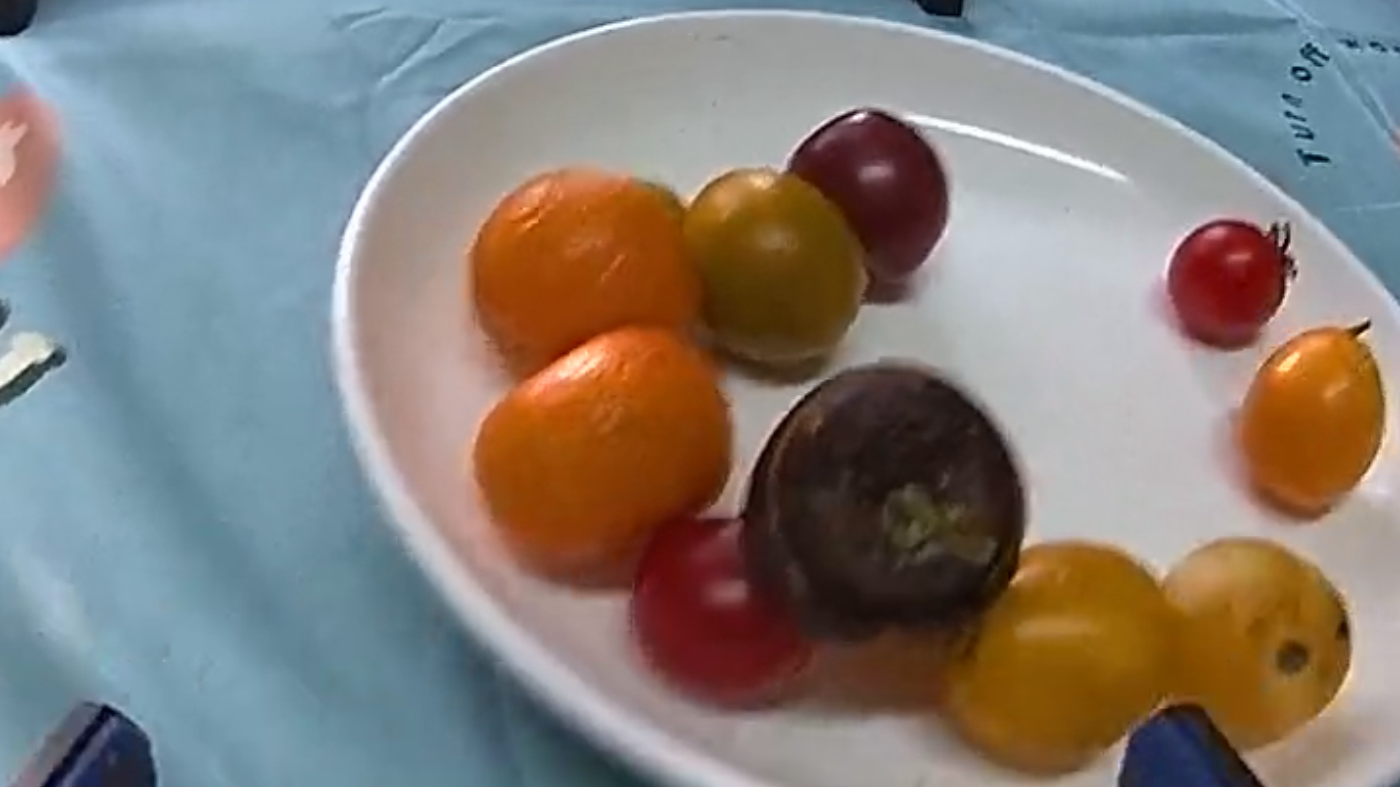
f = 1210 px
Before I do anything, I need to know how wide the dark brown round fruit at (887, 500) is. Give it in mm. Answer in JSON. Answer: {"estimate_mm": 41}
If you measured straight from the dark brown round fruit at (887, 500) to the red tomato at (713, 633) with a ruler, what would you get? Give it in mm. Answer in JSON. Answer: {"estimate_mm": 36}
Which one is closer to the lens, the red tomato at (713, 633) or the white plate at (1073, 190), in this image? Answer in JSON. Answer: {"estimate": "red tomato"}
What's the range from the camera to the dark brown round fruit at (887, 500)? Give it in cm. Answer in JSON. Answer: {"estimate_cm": 16.8}
